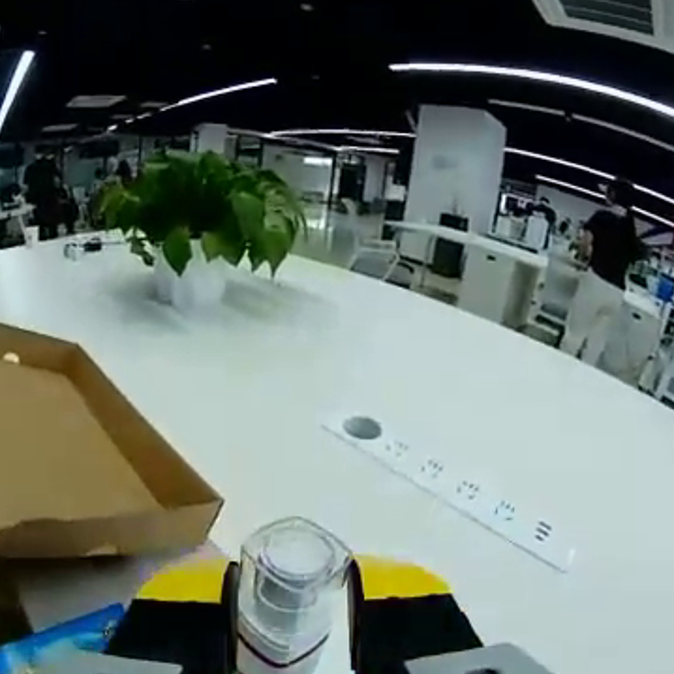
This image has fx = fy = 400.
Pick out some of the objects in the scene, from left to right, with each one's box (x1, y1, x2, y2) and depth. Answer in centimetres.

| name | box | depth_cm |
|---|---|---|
| green potted plant | [101, 152, 306, 308] | 56.4 |
| white power strip | [323, 415, 574, 573] | 29.2 |
| white office chair | [347, 240, 415, 289] | 282.1 |
| white office chair | [526, 253, 582, 344] | 232.2 |

